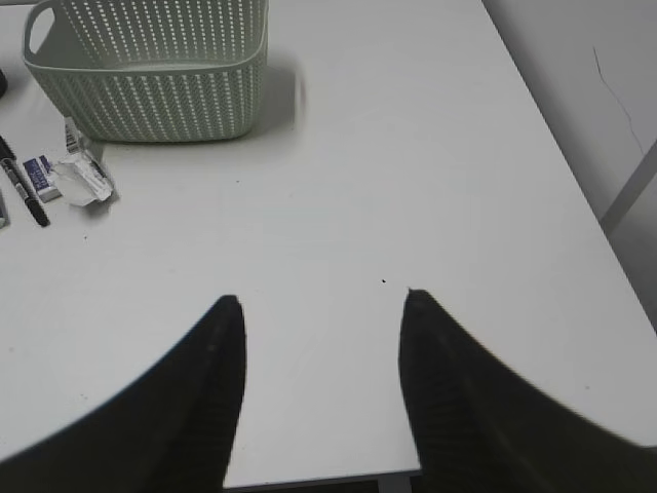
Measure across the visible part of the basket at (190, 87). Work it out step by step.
Physical span ≈ 18.9 cm
Edges: (30, 70), (264, 70)
Apparent span = 264 − 30 = 234 px
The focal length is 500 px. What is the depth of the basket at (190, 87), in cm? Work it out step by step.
Distance = focal length × physical span ÷ apparent span = 500 × 18.9 ÷ 234 = 40.4 cm
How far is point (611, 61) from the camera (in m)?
0.475
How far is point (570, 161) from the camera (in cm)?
52.0
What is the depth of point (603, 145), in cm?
48.1
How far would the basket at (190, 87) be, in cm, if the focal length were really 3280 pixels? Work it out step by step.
Distance = focal length × physical span ÷ apparent span = 3280 × 18.9 ÷ 234 = 264.9 cm
